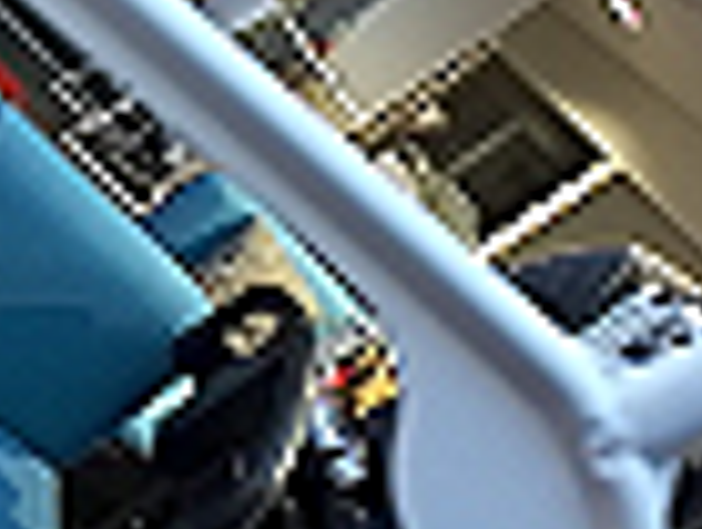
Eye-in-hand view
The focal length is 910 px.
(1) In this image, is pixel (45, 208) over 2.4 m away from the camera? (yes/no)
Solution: No
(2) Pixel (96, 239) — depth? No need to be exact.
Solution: Around 1.2 m.
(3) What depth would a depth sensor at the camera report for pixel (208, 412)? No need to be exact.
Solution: It's 1.1 m away.
